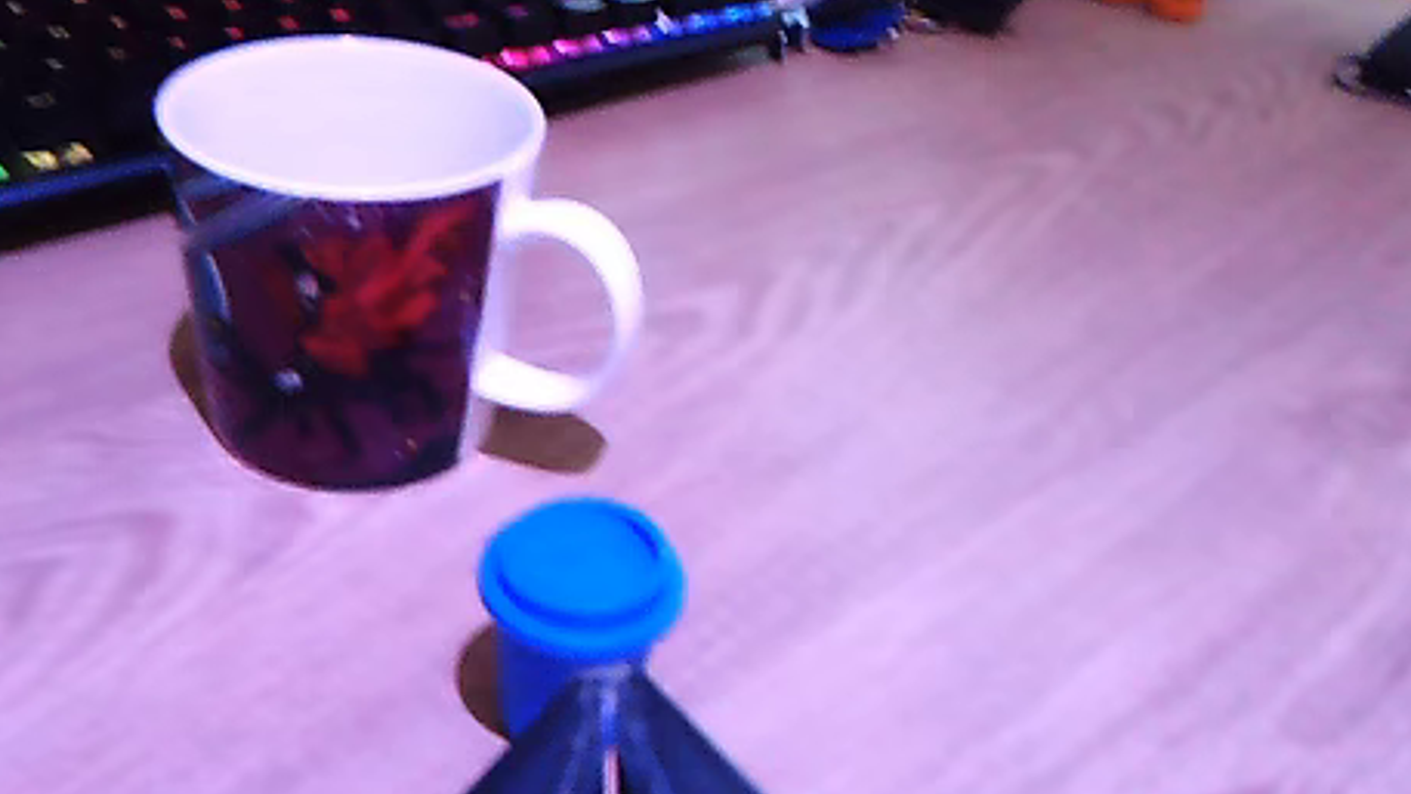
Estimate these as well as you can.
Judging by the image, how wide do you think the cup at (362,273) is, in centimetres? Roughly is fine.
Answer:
9 cm.
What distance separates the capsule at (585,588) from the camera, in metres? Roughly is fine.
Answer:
0.24 m.
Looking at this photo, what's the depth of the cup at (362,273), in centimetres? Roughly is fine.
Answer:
28 cm.
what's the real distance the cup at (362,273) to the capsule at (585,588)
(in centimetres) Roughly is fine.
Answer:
8 cm.
